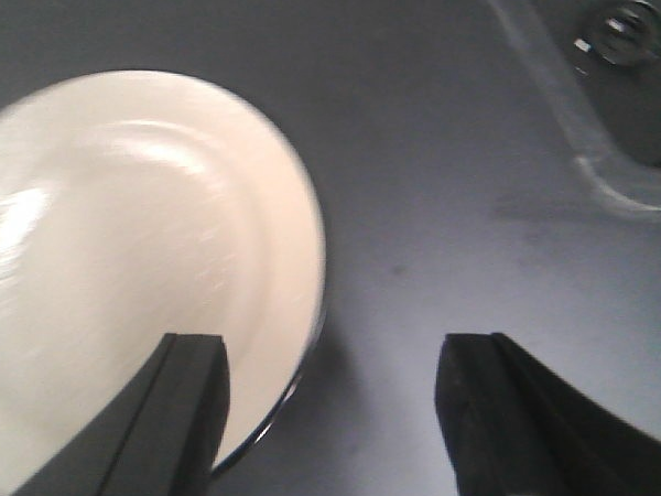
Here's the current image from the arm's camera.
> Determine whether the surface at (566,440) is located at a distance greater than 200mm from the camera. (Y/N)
N
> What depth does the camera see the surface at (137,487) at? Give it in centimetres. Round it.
7cm
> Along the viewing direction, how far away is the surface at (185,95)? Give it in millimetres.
291mm
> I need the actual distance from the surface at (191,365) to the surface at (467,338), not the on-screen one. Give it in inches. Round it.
2in
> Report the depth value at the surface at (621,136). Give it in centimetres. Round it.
30cm
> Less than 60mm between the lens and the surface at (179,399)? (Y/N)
N
